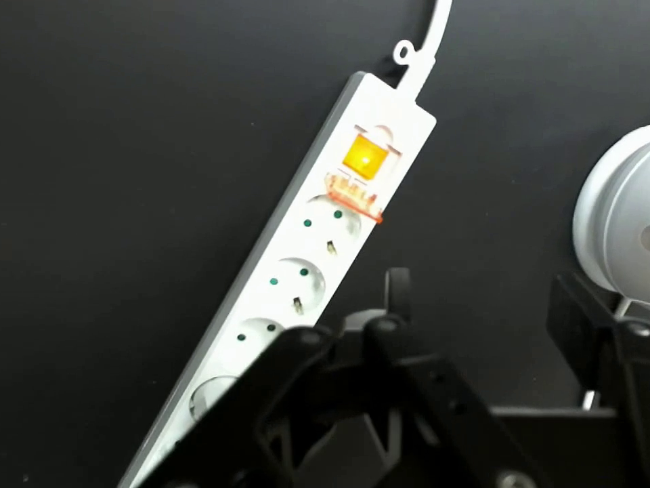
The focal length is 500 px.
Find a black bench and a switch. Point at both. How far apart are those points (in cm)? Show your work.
Black bench: at (94, 203), depth: about 28.1 cm
Switch: at (365, 156), depth: about 27.7 cm
Difference across the image: about 15.6 cm
Depth difference = 28.1 - 27.7 = 0.4 cm
Total distance = sqrt(difference across the image^2 + depth difference^2) = sqrt(15.6^2 + 0.4^2) = 15.6 cm
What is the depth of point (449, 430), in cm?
8.2
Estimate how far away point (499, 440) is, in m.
0.077
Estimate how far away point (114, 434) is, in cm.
33.0
